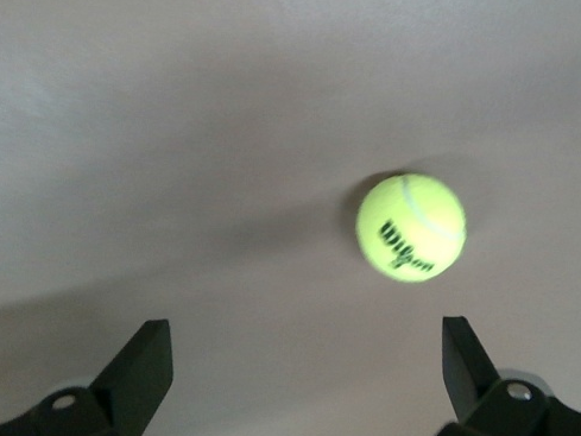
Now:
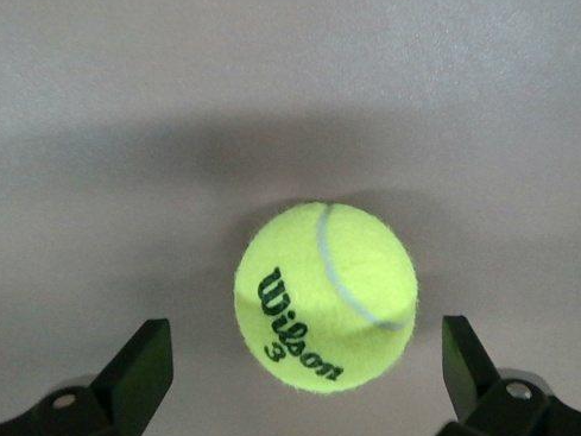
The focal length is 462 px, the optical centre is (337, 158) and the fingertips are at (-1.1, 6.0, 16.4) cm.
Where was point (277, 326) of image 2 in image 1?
[394, 250]
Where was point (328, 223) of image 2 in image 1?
[409, 189]
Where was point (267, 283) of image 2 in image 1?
[385, 229]
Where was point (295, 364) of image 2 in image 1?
[407, 267]
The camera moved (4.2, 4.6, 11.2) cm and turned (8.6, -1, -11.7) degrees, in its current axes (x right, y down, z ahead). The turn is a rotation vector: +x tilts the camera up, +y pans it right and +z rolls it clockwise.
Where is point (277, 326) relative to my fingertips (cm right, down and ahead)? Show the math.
Match in image 1: (394, 250)
Lens distortion: small
With the camera's turn undone = (394, 250) rotated by (-8.6, 1, 11.7) degrees = (377, 336)
Shift in x = 377 - 277 = 100 px
Pixels from centre = 377 - 337 = 40 px
Depth = (focal length × move right - pixels from centre × move ahead) / shift = (462 × 4.2 - 40 × 11.2) / 100 = (1940.4 - 448) / 100 = 1492.4 / 100 = 14.9 cm
Right of the camera = (x - centre x) × depth / focal length = (277 - 337) × 14.9 / 462 = -1.9 cm
Down from the camera = (y - centre y) × depth / focal length = (326 - 158) × 14.9 / 462 = 5.4 cm
Offset = (right, down, depth) - fingertips = (-1.9, 5.4, 14.9) - (-1.1, 6.0, 16.4) = (-0.8, -0.6, -1.5) cm
Is that point where the fingertips would close? yes
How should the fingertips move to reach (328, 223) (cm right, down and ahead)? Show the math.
Match in image 1: (409, 189)
Lens distortion: small
With the camera's turn undone = (409, 189) rotated by (-8.6, 1, 11.7) degrees = (404, 275)
Shift in x = 404 - 328 = 76 px
Pixels from centre = 404 - 337 = 67 px
Depth = (focal length × move right - pixels from centre × move ahead) / shift = (462 × 4.2 - 67 × 11.2) / 76 = (1940.4 - 750.4) / 76 = 1190 / 76 = 15.7 cm
Right of the camera = (x - centre x) × depth / focal length = (328 - 337) × 15.7 / 462 = -0.3 cm
Down from the camera = (y - centre y) × depth / focal length = (223 - 158) × 15.7 / 462 = 2.2 cm
Offset = (right, down, depth) - fingertips = (-0.3, 2.2, 15.7) - (-1.1, 6.0, 16.4) = (0.8, -3.8, -0.7) cm
Is that point where the fingertips would close? no
